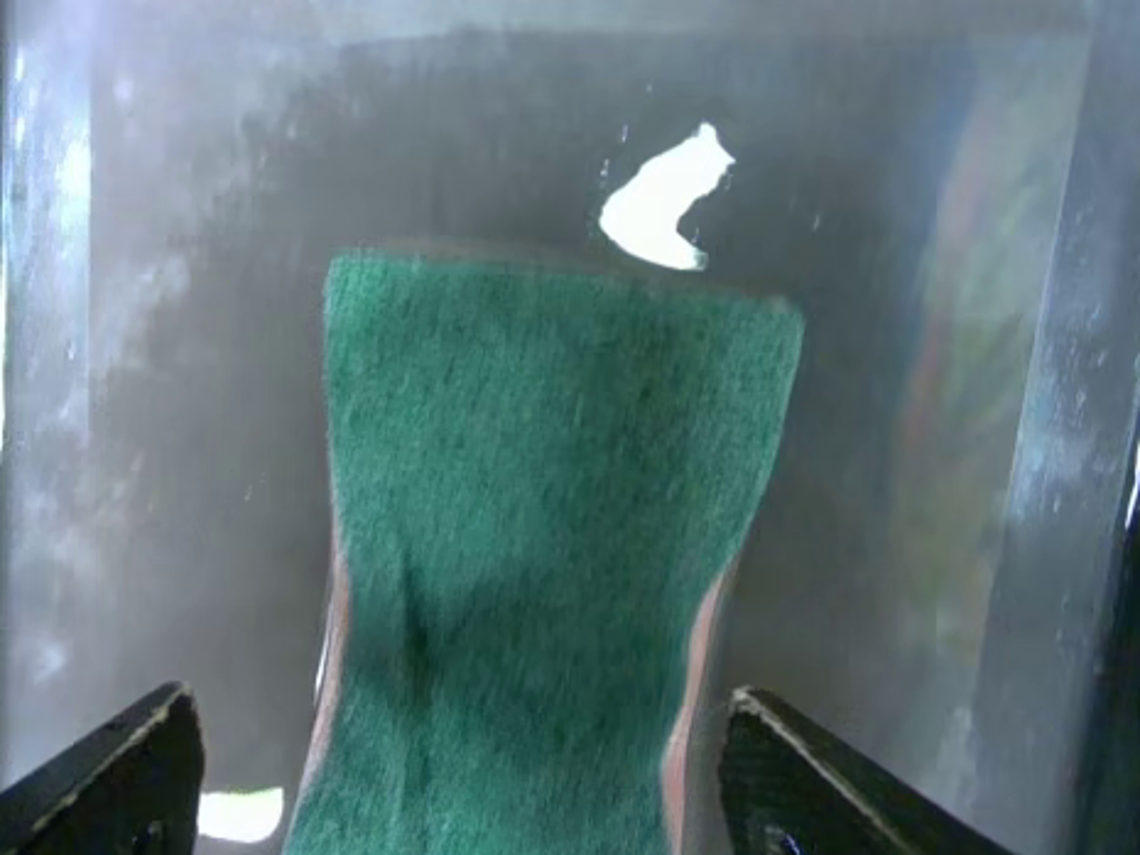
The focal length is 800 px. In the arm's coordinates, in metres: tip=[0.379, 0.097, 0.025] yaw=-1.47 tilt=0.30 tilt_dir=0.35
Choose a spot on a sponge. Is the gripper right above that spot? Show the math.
Sponge: at (540, 540)
Spot straight below the gripper: (457, 725)
Offset right in the picture ≈ 0.009 m
Offset up in the picture ≈ 0.023 m
Picture right, in the arm's axes = (cos(yaw), sin(yaw)) = (cos(-1.47), sin(-1.47)) = (0.101, -0.995)
Picture up, in the arm's axes = (-sin(yaw), cos(yaw)) = (0.995, 0.101)
Move = offset right · picture right + offset up · picture up = 0.009 · (0.101, -0.995) + 0.023 · (0.995, 0.101) = (0.024, -0.007) m
New position = tip + move = (0.379, 0.097) + (0.024, -0.007) = (0.403, 0.090) m
Length of the move = √(0.024² + (-0.007)²) = 0.025 m
Lined up (within 0.02 m)? 0.025 ≥ 0.02, so no
